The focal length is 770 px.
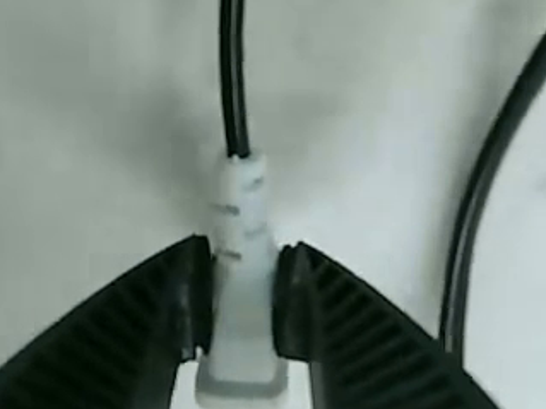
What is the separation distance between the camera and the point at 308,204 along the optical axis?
5.28 inches

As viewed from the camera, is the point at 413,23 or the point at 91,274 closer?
the point at 413,23

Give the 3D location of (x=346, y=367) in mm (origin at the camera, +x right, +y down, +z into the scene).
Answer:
(10, 21, 102)

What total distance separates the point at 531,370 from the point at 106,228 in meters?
0.085

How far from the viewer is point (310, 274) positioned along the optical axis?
0.395 feet

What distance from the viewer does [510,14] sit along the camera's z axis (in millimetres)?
116

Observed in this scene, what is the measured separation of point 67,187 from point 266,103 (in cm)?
3.8

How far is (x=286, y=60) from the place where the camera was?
0.396 ft

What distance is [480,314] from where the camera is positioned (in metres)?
0.145

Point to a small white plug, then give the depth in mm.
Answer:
[240,351], 129 mm

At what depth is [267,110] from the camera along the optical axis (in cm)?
12.5

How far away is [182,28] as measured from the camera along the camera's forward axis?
0.118m

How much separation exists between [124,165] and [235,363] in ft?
0.125

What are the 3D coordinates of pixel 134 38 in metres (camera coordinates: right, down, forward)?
(-0.022, -0.026, 0.119)

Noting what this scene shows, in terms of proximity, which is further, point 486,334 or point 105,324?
point 486,334

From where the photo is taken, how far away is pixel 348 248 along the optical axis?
0.139 metres

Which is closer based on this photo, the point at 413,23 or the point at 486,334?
the point at 413,23
